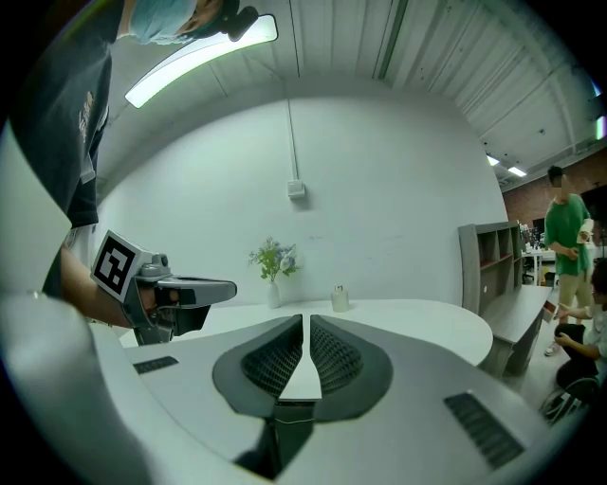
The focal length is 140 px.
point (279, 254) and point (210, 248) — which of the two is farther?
point (210, 248)

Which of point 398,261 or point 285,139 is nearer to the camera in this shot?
point 398,261

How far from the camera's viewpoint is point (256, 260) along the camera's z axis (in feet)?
2.054

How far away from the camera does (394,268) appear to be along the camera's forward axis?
0.714 meters

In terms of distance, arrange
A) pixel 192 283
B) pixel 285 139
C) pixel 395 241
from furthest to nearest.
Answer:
1. pixel 285 139
2. pixel 395 241
3. pixel 192 283

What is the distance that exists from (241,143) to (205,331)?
1124 millimetres

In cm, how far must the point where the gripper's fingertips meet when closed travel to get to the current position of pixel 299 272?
64.8

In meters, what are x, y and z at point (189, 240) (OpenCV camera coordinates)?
(-0.798, -0.016, 0.825)

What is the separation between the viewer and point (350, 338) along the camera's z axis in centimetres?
6.9

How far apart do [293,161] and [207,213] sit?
2.116 feet

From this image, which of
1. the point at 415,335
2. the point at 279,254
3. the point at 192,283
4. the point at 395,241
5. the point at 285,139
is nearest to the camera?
the point at 192,283

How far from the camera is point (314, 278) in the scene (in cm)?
73.7

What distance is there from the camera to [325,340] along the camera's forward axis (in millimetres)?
82

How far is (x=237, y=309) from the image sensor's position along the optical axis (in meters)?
0.706

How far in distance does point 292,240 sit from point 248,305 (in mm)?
450

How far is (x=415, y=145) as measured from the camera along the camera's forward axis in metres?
0.775

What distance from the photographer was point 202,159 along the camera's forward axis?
864 millimetres

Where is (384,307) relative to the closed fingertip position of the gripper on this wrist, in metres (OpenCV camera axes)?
(0.327, 0.212, 0.405)

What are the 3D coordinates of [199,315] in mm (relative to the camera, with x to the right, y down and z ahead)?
(-167, 116, 181)

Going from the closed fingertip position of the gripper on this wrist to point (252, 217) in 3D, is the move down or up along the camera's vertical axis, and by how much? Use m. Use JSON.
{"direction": "up", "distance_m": 0.197}

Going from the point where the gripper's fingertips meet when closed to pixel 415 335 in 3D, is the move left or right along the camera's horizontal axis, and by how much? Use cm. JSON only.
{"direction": "right", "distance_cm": 29.6}

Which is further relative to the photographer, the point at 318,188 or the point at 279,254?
the point at 318,188

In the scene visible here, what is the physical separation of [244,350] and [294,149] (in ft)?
3.220

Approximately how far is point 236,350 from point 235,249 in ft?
2.691

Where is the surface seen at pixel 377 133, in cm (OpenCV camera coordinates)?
(49.6, -76.4, 79.5)

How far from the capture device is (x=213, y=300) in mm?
160

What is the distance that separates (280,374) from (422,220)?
1004 mm
